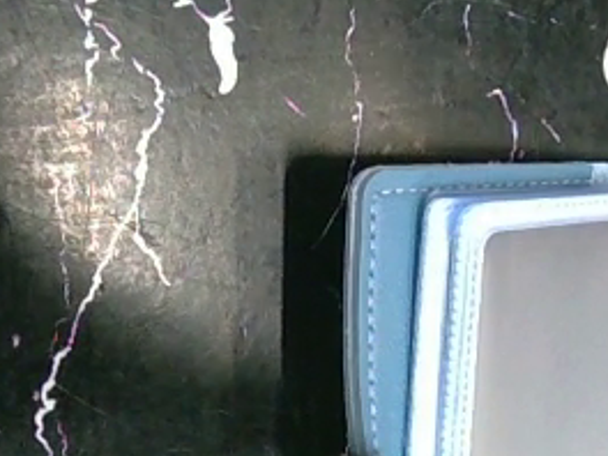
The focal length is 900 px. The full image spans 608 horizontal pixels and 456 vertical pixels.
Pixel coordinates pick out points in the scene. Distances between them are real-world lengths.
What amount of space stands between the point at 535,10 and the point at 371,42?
1.36 inches

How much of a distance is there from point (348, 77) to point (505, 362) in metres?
0.055

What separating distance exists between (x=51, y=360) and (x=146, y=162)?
0.034 metres

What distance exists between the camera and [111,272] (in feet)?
0.470

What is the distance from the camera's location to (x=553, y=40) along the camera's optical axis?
6.74 inches

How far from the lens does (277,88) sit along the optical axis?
0.150 meters

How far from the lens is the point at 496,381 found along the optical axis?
0.153 m

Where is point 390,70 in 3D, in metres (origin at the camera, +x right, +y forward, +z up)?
(0.015, 0.158, 0.026)

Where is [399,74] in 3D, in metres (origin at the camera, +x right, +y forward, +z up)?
(0.017, 0.159, 0.026)

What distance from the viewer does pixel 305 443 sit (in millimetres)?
162

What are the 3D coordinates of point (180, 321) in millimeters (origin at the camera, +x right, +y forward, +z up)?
(-20, 149, -16)

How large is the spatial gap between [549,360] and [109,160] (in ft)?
0.274

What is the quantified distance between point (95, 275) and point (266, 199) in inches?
1.19

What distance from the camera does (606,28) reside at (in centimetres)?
17.6

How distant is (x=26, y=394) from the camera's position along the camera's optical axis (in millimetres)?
140

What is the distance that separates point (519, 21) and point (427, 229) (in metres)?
0.050

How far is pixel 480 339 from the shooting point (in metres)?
0.150

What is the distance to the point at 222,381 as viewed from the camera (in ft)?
0.503
